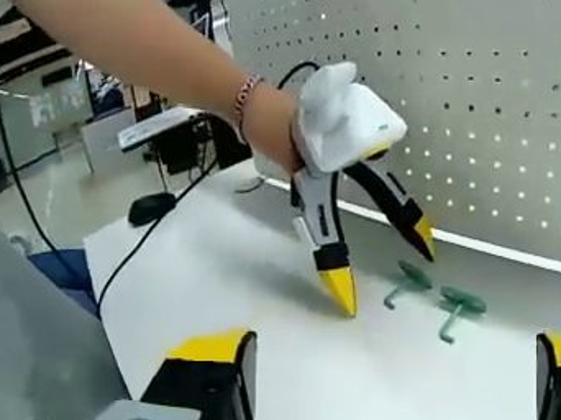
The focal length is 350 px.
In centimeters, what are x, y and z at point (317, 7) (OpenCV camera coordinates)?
(3.0, -23.7, 36.0)

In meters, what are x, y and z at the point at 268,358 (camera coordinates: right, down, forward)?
(-0.018, 0.126, 0.281)

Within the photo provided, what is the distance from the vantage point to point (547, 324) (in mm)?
210

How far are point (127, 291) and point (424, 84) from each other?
0.429 meters

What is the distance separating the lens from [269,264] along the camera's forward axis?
405 millimetres

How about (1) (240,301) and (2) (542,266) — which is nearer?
(2) (542,266)

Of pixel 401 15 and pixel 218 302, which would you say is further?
pixel 218 302

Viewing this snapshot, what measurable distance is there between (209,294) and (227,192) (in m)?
0.284

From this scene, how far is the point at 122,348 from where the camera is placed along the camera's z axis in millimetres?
326

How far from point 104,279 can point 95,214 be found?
119.96 inches

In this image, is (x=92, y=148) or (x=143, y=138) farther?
(x=92, y=148)

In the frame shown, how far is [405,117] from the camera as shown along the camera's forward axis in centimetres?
32.8

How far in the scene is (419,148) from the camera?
13.08 inches

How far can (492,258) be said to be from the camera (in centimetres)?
30.3

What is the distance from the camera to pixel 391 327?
0.899ft

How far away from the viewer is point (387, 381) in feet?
0.747

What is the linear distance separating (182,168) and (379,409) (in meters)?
3.339

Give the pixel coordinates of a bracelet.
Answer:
[241,107]
